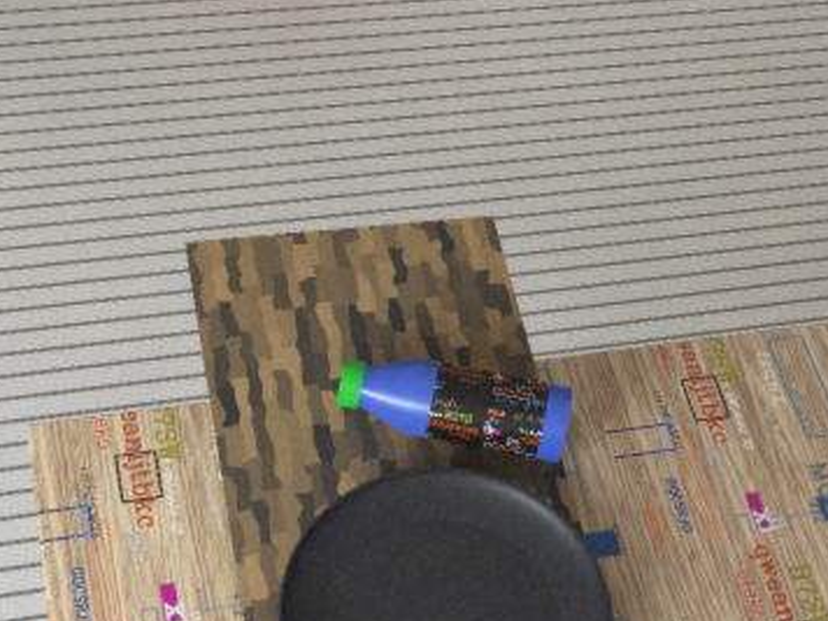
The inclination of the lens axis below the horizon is 53°.
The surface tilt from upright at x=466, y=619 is 90°.
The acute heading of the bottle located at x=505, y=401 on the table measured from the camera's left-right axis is 10°.
